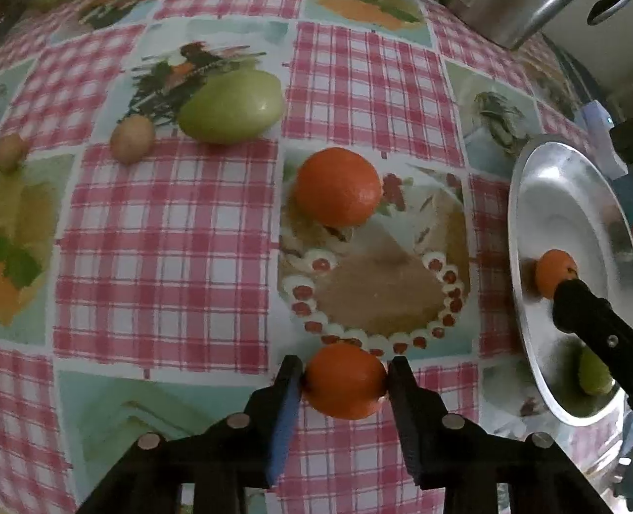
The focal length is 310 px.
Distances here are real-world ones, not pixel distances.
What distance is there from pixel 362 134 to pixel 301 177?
6.1 cm

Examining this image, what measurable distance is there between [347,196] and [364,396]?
8.3 cm

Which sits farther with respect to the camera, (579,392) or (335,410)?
(579,392)

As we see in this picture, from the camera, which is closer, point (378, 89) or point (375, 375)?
point (375, 375)

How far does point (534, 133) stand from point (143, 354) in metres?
0.334

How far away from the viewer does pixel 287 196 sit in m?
0.151

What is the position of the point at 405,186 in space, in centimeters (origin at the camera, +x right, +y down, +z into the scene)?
(5.0, -4.1, 16.6)

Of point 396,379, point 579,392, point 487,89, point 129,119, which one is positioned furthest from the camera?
point 487,89

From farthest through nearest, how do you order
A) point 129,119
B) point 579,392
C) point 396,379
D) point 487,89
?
1. point 487,89
2. point 579,392
3. point 129,119
4. point 396,379

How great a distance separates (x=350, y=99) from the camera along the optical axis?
172mm

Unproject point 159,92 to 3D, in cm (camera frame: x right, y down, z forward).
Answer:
(-9.8, -10.3, 15.0)

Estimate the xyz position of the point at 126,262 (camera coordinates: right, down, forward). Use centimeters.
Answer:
(-9.4, 0.1, 12.9)

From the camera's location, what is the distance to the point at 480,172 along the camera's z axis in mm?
182

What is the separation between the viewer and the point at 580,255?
7.64 inches

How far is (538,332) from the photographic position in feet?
0.544

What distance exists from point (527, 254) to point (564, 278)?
0.110ft

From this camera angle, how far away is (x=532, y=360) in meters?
0.125

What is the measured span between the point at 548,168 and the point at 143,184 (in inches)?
11.18

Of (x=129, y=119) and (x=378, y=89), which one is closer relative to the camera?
(x=129, y=119)

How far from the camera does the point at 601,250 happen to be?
0.201 metres

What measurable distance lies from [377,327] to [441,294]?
0.140 ft

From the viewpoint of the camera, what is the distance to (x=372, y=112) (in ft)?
0.567

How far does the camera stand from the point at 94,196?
0.431ft
